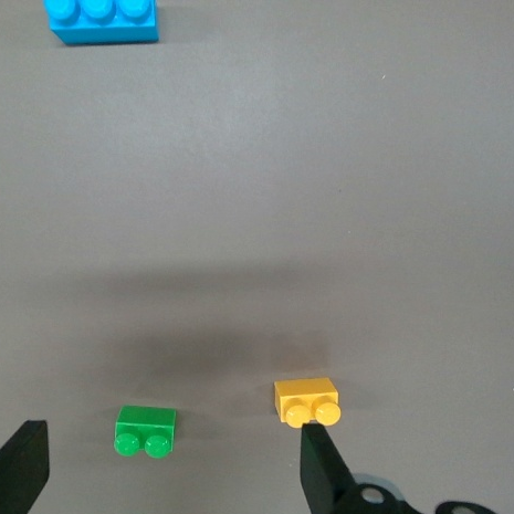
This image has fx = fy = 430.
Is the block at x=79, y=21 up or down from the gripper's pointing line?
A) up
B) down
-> A)
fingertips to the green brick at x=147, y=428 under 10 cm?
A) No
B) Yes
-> A)
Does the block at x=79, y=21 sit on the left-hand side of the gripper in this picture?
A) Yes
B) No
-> A)
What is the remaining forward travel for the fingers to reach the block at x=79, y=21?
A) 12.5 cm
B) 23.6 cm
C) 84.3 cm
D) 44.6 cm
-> B)
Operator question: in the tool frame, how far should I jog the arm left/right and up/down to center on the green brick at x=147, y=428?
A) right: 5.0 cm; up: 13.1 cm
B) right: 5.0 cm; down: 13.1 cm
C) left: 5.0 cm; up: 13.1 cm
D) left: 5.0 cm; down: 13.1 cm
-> D)
